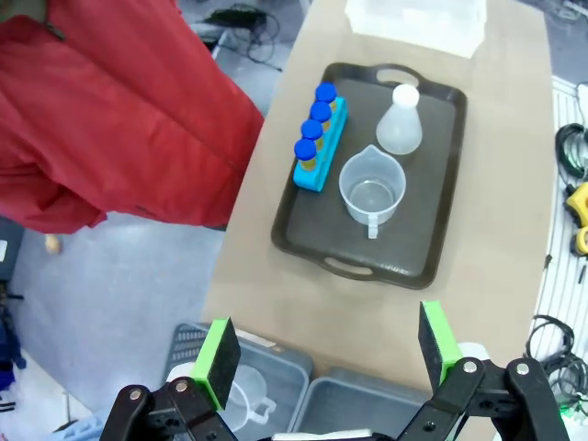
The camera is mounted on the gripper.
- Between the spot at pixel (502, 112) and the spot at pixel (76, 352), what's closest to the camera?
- The spot at pixel (502, 112).
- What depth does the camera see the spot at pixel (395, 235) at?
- About 21.9 inches.
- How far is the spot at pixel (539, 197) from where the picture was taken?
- About 20.3 inches.
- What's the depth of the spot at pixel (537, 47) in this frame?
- About 22.1 inches.
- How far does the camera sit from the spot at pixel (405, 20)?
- About 21.8 inches.
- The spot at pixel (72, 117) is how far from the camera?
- About 14.4 inches.
